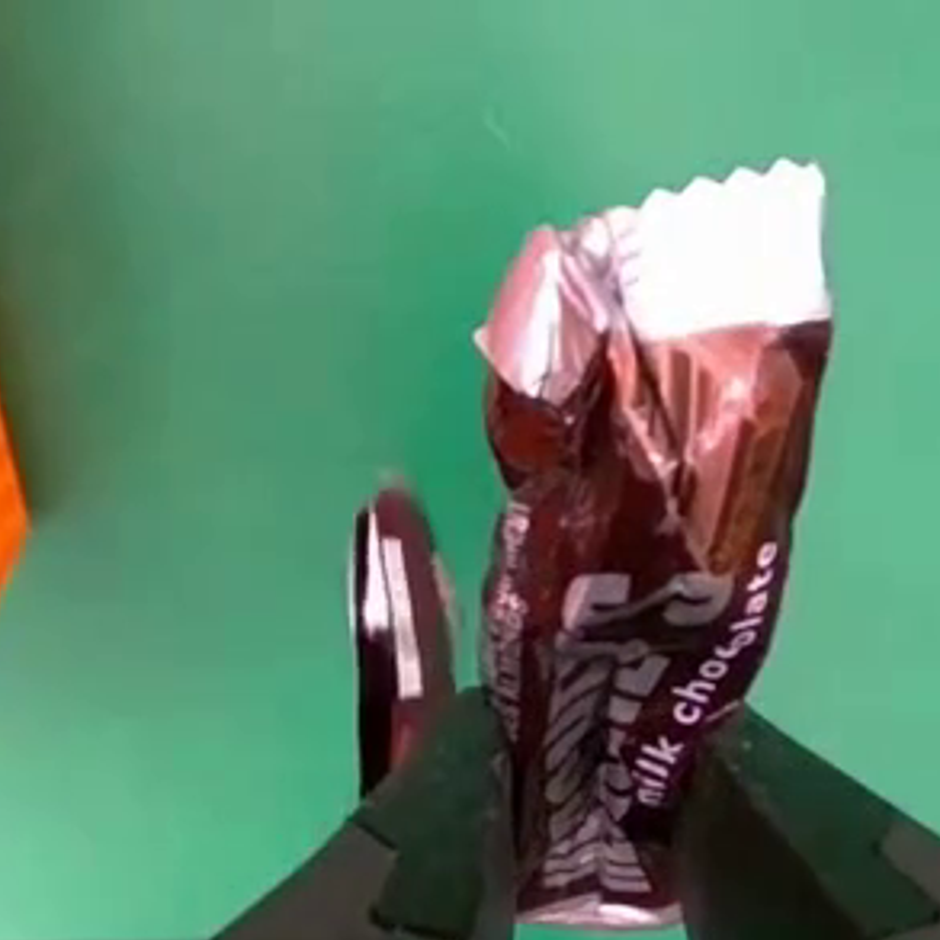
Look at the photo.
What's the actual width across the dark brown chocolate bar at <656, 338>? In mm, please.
22 mm
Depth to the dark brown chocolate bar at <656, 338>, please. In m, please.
0.073 m
